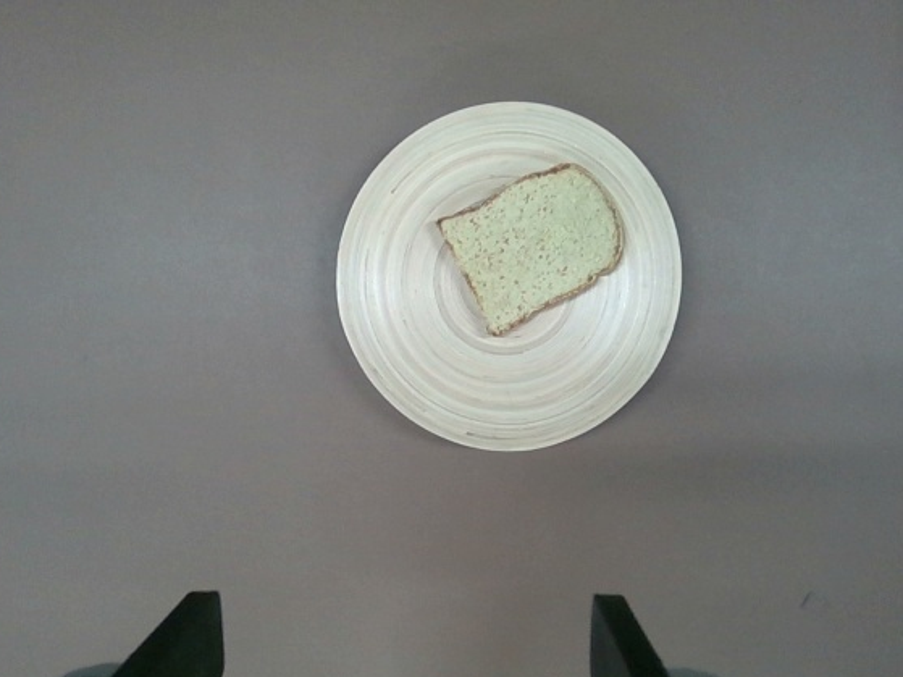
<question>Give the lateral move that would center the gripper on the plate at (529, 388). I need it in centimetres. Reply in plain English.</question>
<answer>Looks like 8.6 centimetres right.</answer>
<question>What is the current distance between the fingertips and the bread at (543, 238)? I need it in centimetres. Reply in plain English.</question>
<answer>44.4 centimetres, roughly.</answer>
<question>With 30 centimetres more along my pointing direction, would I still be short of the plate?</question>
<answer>yes</answer>
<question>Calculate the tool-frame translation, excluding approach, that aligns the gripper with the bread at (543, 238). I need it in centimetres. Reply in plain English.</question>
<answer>It's 9.5 centimetres right and 16.5 centimetres up in the gripper's frame.</answer>
